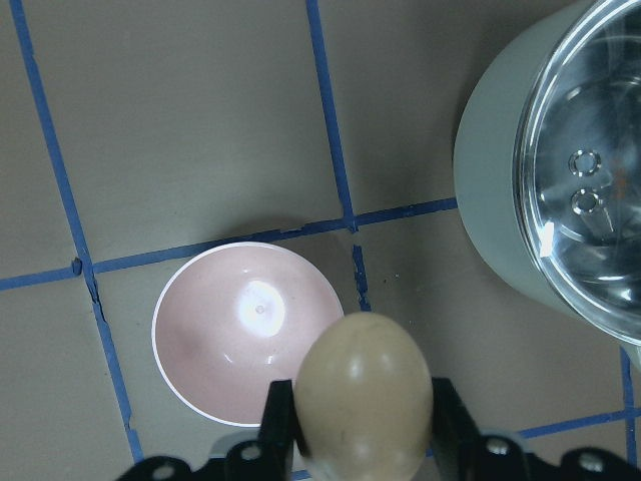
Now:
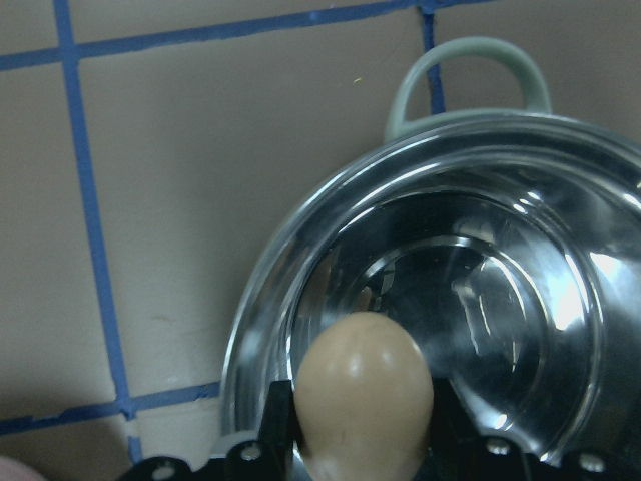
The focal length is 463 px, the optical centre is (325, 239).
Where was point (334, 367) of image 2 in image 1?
moved
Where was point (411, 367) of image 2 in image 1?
moved
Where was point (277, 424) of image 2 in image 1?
on the gripper
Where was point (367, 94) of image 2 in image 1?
out of view
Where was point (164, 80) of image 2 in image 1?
out of view
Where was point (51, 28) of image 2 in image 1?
out of view
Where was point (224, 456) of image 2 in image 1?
on the gripper
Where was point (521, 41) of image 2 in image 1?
out of view
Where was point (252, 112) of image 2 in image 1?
out of view
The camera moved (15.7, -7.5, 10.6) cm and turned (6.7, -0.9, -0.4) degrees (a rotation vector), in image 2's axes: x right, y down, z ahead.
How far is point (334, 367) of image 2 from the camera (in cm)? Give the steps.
Match in image 1: it moved, so can't triangulate
Depth: about 14.3 cm
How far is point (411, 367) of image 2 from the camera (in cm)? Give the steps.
Match in image 1: it moved, so can't triangulate
Depth: about 14.4 cm
